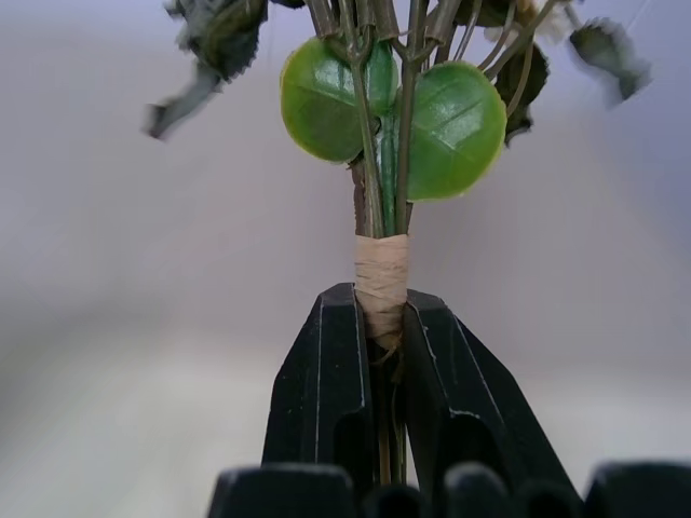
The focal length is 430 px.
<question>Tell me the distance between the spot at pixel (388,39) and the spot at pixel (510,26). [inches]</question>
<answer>1.3 inches</answer>
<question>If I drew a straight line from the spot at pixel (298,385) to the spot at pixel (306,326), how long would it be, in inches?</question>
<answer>0.6 inches</answer>
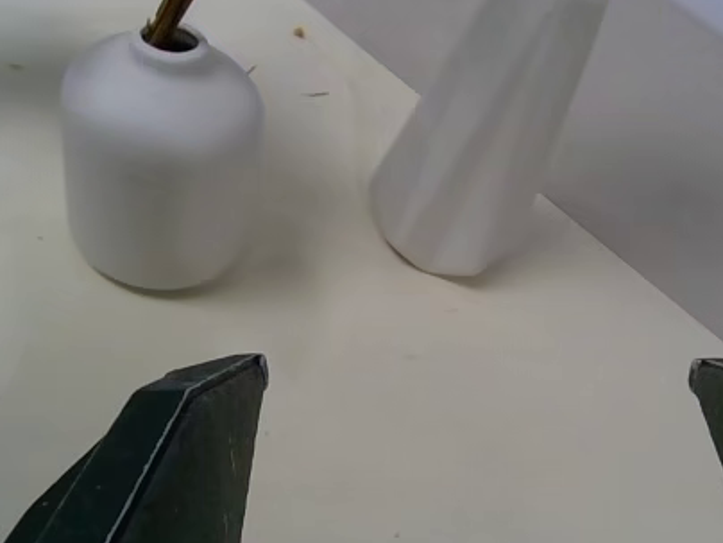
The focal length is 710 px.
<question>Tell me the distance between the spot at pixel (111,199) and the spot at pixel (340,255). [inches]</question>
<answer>4.6 inches</answer>
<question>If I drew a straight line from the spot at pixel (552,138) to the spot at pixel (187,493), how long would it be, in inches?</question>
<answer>10.7 inches</answer>
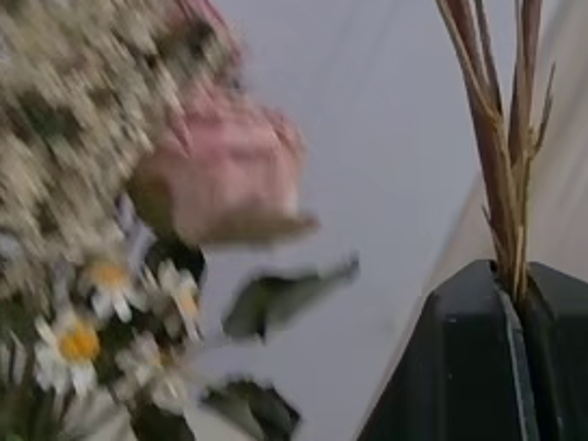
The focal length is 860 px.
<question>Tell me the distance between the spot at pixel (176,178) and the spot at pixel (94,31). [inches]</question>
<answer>1.4 inches</answer>
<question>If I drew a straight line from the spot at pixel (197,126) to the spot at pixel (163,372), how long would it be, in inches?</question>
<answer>2.5 inches</answer>
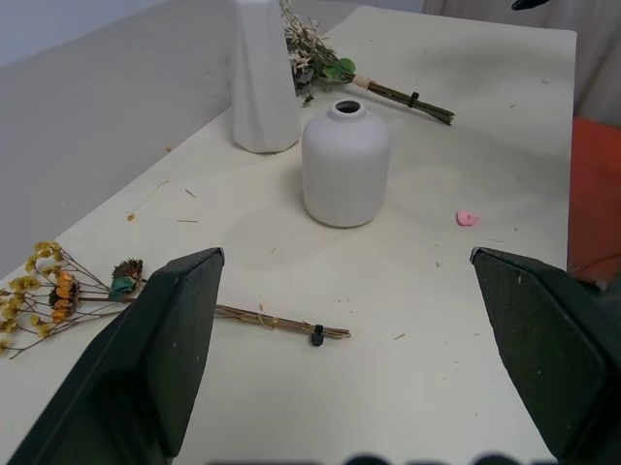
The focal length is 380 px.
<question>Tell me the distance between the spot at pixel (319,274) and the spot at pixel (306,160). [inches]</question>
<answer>3.5 inches</answer>
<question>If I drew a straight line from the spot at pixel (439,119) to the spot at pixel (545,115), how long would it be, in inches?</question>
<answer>5.2 inches</answer>
